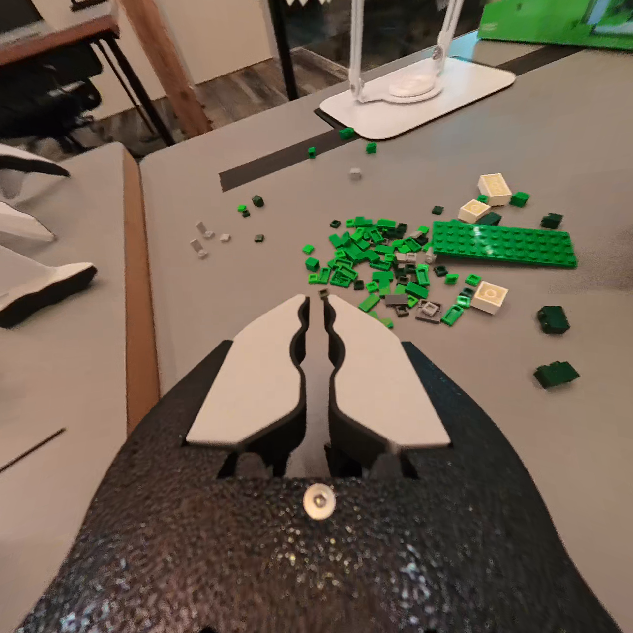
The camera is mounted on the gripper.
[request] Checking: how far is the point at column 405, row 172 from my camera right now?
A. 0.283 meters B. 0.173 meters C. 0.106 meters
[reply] A. 0.283 meters
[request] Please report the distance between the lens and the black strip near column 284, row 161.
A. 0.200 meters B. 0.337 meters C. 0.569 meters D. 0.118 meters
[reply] B. 0.337 meters
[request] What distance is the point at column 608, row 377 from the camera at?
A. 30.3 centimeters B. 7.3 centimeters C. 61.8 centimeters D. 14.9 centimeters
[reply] D. 14.9 centimeters
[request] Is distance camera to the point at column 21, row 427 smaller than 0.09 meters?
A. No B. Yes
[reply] A. No
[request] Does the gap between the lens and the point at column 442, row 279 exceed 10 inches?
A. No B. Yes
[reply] A. No
